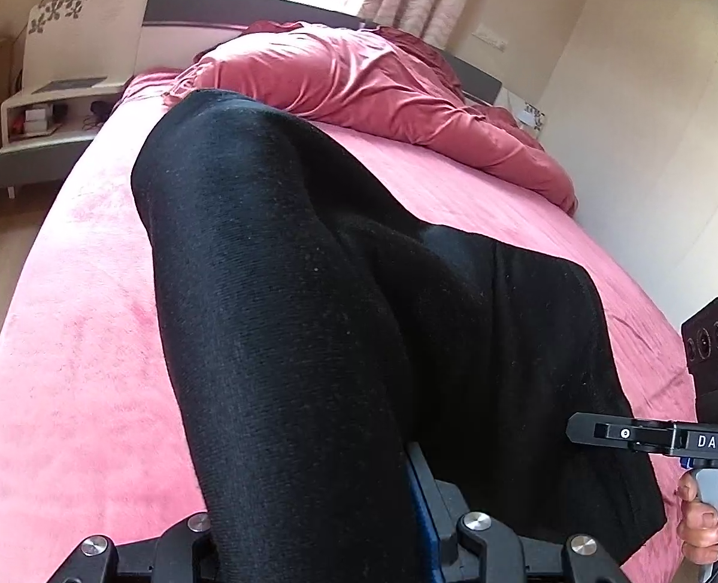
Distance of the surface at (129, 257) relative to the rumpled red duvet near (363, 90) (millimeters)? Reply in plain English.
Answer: Taking depth into account, the rumpled red duvet near (363, 90) and the surface at (129, 257) are 880 millimeters apart.
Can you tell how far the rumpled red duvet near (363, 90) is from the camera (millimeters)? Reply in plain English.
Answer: The camera sees the rumpled red duvet near (363, 90) at a depth of 965 millimeters.
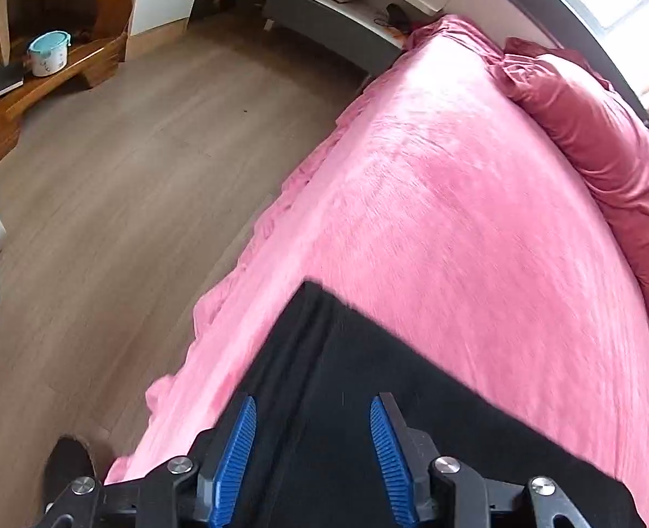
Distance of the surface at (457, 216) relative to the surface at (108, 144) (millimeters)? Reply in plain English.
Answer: Taking depth into account, the surface at (108, 144) and the surface at (457, 216) are 823 millimeters apart.
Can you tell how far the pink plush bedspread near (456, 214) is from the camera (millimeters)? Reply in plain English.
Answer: The camera sees the pink plush bedspread near (456, 214) at a depth of 282 millimeters.
